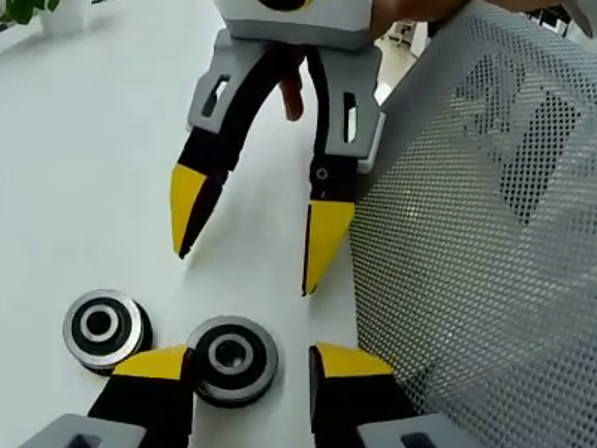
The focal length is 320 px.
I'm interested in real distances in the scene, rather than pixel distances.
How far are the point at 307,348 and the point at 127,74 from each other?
0.401 m

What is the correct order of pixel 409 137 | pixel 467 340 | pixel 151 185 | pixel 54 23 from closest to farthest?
pixel 467 340 → pixel 151 185 → pixel 409 137 → pixel 54 23

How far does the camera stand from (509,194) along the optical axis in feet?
0.501

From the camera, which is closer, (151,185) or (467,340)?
(467,340)

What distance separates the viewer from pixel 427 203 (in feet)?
0.676

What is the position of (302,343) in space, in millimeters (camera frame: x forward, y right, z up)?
(158, 3, -63)

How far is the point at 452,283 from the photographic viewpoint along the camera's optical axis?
0.167 m

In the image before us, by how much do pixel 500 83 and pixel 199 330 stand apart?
0.763 feet

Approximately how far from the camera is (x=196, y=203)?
0.159m

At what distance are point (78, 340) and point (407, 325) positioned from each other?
179 mm

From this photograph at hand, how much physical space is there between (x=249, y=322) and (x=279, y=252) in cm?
6.2

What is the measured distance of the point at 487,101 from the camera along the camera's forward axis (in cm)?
17.7

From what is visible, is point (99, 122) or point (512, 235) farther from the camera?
point (99, 122)

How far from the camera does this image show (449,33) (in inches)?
7.87

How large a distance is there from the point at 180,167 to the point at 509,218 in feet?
0.598

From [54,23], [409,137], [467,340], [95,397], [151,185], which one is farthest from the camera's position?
[54,23]

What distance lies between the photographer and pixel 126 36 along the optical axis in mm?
478

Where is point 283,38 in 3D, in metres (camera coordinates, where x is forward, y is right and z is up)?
(0.145, -0.006, 0.096)

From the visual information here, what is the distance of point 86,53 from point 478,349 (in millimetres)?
648

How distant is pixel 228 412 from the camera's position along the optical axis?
12.7 centimetres

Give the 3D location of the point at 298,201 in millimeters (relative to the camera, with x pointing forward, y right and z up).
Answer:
(230, 0, 16)

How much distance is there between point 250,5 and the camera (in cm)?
11.9
